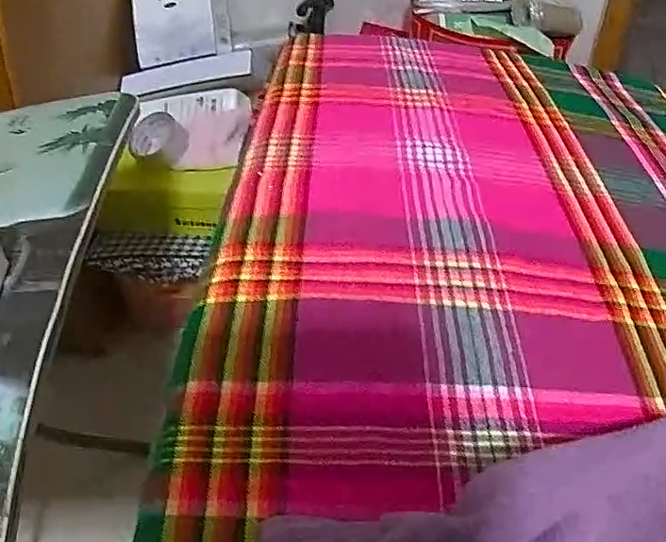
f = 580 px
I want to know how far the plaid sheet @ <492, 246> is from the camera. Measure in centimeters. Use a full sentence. The camera is separated from the plaid sheet @ <492, 246> by 21.6 centimetres.
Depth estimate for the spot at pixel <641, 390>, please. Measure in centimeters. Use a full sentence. Along the camera's viewing axis, the spot at pixel <641, 390> is 16.7 centimetres out.
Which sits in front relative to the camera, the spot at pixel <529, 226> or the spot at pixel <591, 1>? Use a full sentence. Of the spot at pixel <529, 226> and the spot at pixel <591, 1>, the lower depth value goes to the spot at pixel <529, 226>.
